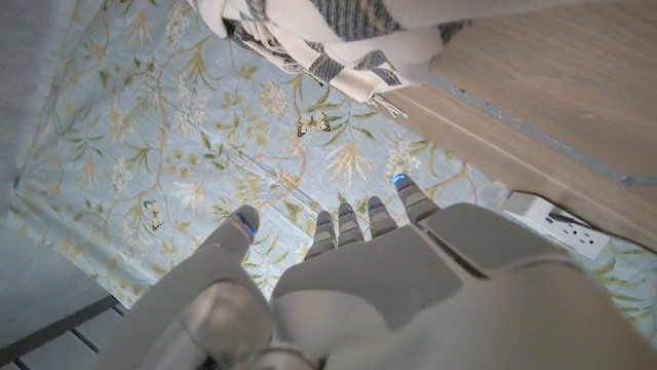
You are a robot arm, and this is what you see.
Operator: What's the distance to the spot at pixel (414, 152) from the camera position?
Robot: 52.7 cm.
Operator: What depth would a depth sensor at the camera report for the spot at pixel (222, 84)?
Robot: 60.8 cm.
Operator: Please give distance of the spot at pixel (414, 152) from the spot at pixel (222, 84).
Robot: 51.7 cm.
Operator: Compare the depth of the spot at pixel (73, 107) and the spot at pixel (272, 186). Which is farther?
Robot: The spot at pixel (73, 107).
Operator: Where along the depth axis is the spot at pixel (129, 297), counting from the camera?
Robot: 70.6 cm.
Operator: What's the distance from my viewpoint to the spot at pixel (180, 14)?
Robot: 61.9 cm.
Operator: Estimate the camera's range to the spot at pixel (65, 325).
Robot: 121.2 cm.
Operator: distance the spot at pixel (73, 107) and the spot at pixel (180, 14)
Robot: 45.1 cm.
